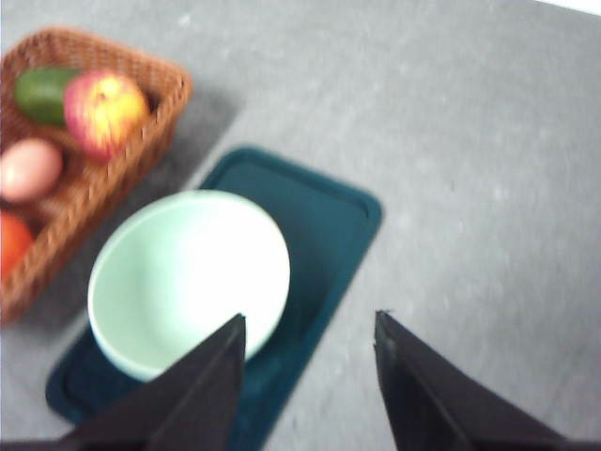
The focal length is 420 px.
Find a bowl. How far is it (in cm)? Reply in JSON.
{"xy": [197, 258], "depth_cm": 33.9}
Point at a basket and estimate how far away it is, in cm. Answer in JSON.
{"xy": [90, 188], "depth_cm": 32.4}
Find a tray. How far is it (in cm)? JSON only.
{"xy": [329, 220], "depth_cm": 36.9}
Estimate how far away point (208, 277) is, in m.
0.340
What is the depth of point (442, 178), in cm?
38.8
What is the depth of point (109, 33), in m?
0.515
